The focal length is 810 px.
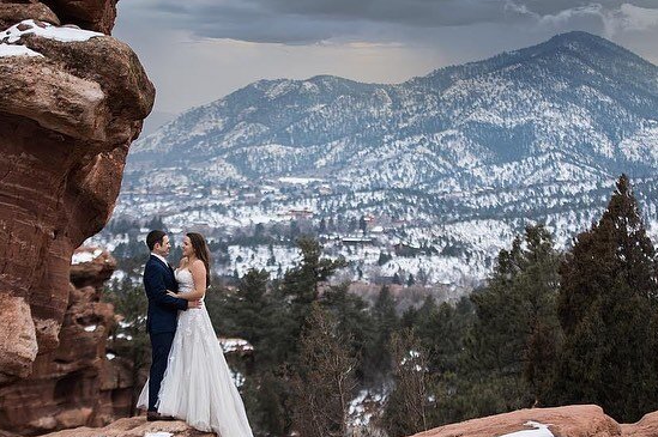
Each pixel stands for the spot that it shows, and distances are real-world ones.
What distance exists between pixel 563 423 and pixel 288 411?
37.8 metres

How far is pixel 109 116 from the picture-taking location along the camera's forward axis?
957 centimetres

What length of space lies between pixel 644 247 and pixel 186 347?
16.2 metres

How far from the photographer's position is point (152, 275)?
389 inches

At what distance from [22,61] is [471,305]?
236 ft

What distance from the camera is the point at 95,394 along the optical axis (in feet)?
79.5

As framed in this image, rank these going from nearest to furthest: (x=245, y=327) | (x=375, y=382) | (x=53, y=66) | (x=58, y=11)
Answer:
(x=53, y=66), (x=58, y=11), (x=245, y=327), (x=375, y=382)

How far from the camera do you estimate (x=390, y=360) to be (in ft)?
191

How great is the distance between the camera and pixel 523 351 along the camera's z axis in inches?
1209

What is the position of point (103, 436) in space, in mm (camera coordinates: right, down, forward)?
(-2611, 2528, 9299)

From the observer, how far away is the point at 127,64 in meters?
9.23

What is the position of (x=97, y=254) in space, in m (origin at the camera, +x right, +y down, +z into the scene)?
(-6.64, 1.03, 22.98)

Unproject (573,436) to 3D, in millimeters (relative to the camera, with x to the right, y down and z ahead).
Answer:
(2021, 1806, 6809)

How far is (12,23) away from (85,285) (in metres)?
14.9

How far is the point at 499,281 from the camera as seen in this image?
33.7 meters

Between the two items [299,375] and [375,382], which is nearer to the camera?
[299,375]

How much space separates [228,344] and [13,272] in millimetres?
34313

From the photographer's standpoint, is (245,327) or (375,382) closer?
(245,327)

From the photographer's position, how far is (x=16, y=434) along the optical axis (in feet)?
67.7

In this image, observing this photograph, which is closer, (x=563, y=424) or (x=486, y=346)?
(x=563, y=424)

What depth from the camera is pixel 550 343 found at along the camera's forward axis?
22.0 m

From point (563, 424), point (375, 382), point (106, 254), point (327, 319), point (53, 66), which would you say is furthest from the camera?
point (375, 382)

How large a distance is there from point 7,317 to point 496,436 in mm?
5172
